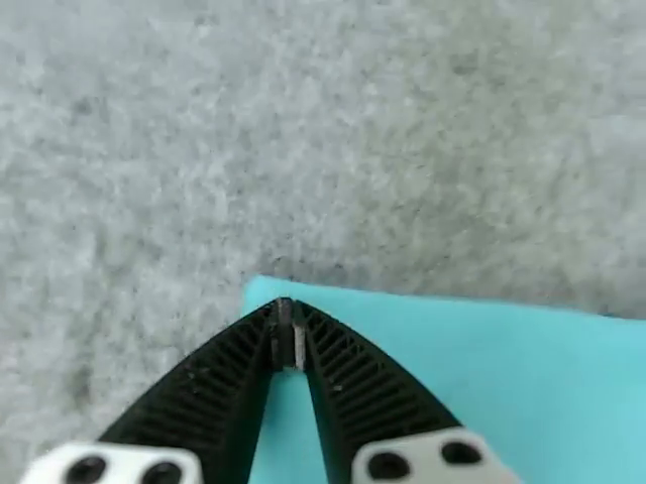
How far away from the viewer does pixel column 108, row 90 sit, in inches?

around 5.1 in

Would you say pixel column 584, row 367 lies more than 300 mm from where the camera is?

nope

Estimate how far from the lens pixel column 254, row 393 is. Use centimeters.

around 10.1 cm

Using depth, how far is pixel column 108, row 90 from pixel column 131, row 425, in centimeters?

around 9.1 cm

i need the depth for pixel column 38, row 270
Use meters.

around 0.124 m

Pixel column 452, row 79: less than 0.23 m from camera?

yep

